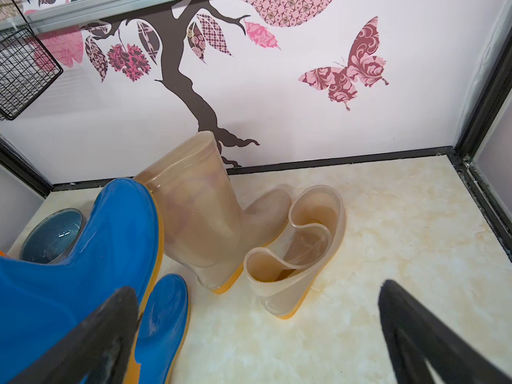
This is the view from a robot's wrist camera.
### Where along the depth axis is the beige boot at 213,231, counting from the camera? Roughly is fine. Tell me briefly.
That's 400 millimeters.

### How far is the beige boot at 213,231 laterally from where the fingertips are? Roughly is fine. Tell me briefly.
It's 74 millimeters to the left.

